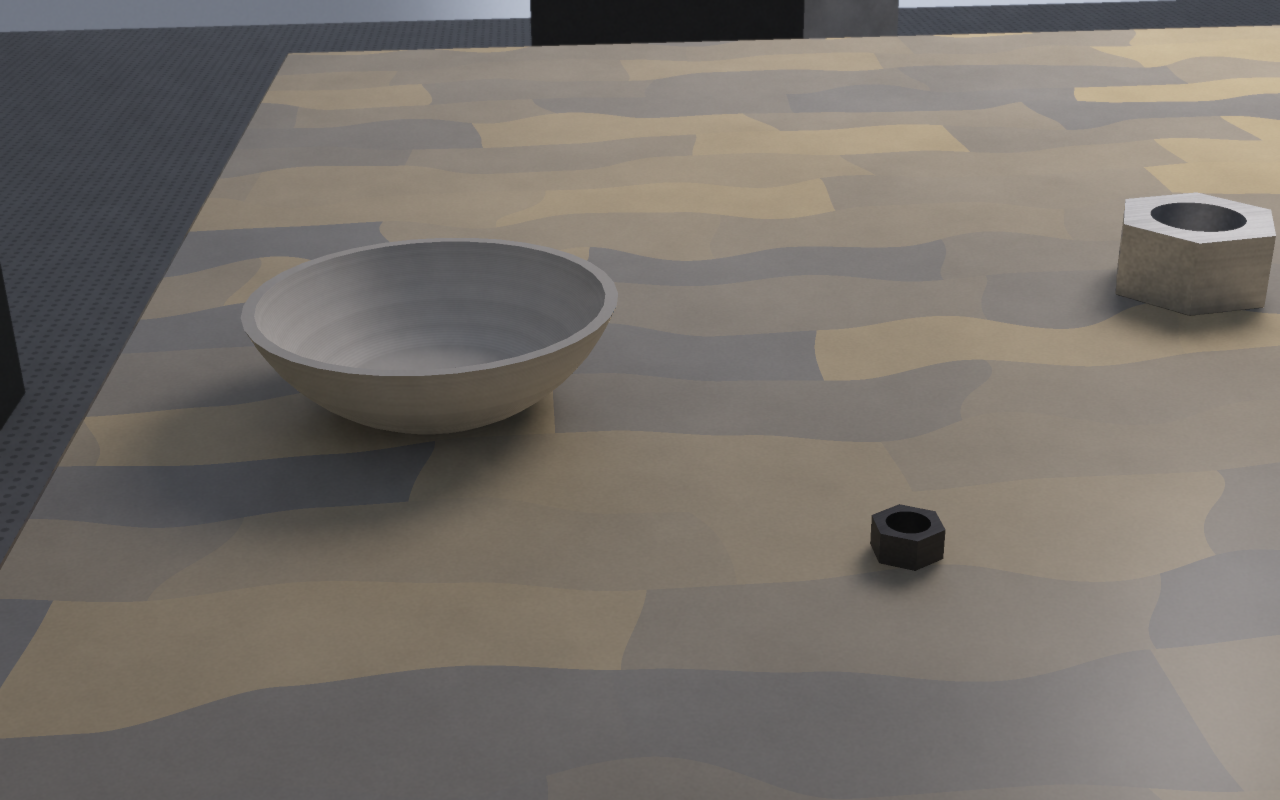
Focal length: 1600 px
camera to the spot at x=456, y=227 longer than camera to the bowl seen at x=431, y=328? Reply YES or NO.
YES

camera to the nut seen at x=1195, y=257 longer than camera to the spot at x=397, y=394? Reply YES or NO.
YES

camera to the spot at x=190, y=410 longer than camera to the spot at x=1064, y=783? Reply YES or NO.
YES

Are the camera and the spot at x=167, y=350 separated by more than 0.9m? Reply YES or NO.
NO

How far apart, point to point, are the nut seen at x=1195, y=257 and the bowl seen at x=431, y=328 in m? Just the number.
0.199

